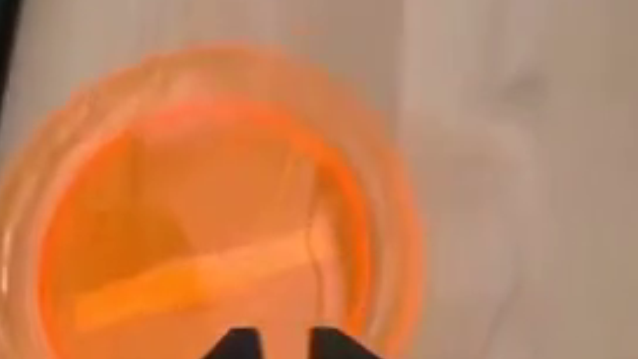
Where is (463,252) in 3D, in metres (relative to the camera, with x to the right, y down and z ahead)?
(0.045, 0.024, 0.250)

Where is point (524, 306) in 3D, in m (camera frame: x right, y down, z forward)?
(0.062, 0.040, 0.242)

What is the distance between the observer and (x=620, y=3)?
0.271 m

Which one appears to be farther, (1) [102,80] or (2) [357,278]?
(1) [102,80]

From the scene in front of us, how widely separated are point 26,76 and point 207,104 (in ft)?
0.264

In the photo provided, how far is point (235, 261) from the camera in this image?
0.851 feet

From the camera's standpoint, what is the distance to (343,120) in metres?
0.269

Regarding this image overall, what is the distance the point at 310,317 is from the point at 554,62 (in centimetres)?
11.7

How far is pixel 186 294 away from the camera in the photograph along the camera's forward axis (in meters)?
0.258

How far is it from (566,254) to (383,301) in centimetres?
5.8

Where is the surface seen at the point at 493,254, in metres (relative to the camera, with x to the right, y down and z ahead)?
(0.054, 0.024, 0.249)

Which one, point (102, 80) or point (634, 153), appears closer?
point (634, 153)

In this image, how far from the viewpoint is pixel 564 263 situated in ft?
0.803

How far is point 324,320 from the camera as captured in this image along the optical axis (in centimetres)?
24.9

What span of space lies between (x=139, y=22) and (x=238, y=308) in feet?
0.399

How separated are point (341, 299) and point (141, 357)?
0.071 meters

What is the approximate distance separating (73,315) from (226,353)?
184 mm

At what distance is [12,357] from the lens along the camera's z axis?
0.254 metres

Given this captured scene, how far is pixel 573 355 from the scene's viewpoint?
9.25 inches

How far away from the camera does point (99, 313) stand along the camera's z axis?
0.258 metres
